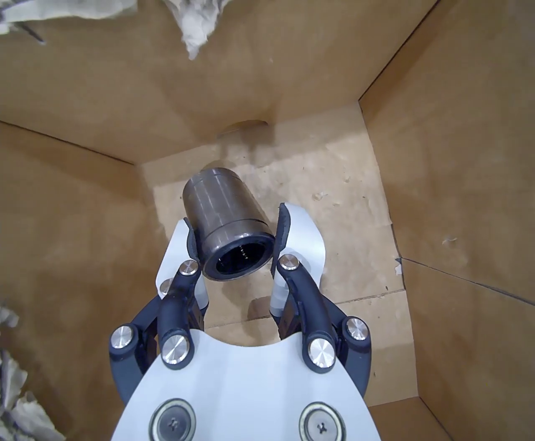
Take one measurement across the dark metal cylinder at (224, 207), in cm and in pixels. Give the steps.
True span ≈ 7.5 cm
Endpoints: (213, 167), (244, 275)
Span in the image = √((244 − 213)² + (275 − 167)²) = 112 px
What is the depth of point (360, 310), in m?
0.181
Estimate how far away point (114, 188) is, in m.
0.166
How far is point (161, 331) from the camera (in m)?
0.064
